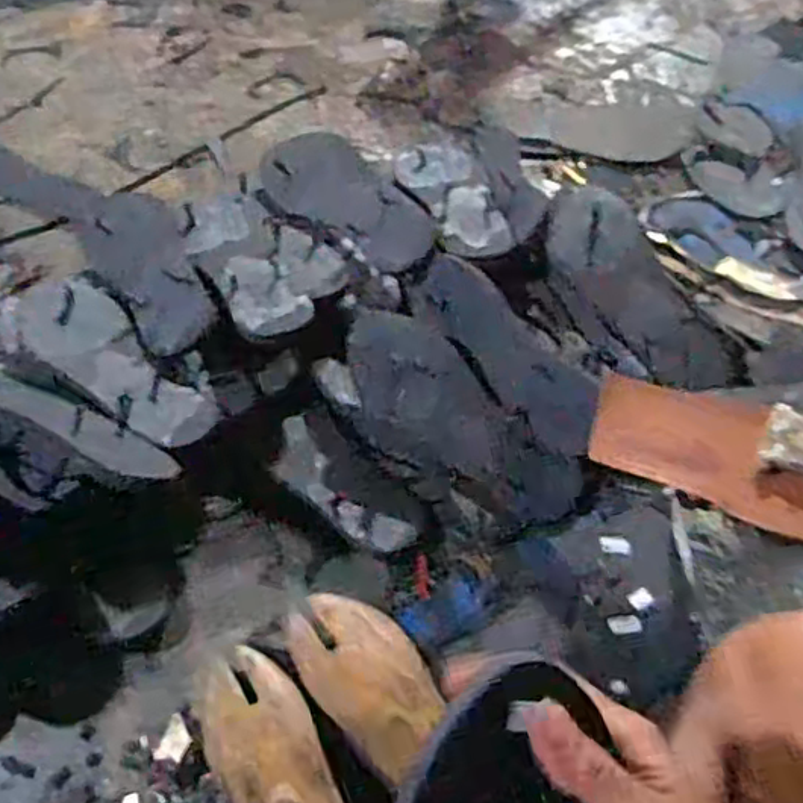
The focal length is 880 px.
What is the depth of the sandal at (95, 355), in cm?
78.4
